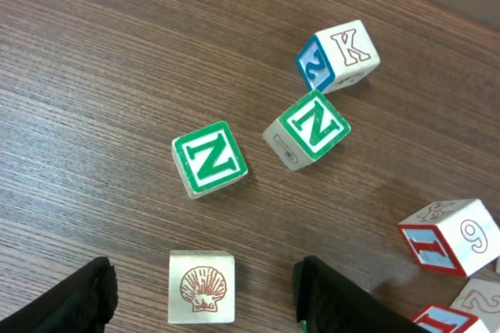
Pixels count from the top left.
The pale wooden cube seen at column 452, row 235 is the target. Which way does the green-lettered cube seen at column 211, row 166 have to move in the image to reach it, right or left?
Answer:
Right.
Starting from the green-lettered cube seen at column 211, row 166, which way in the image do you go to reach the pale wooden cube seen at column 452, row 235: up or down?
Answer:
Down.
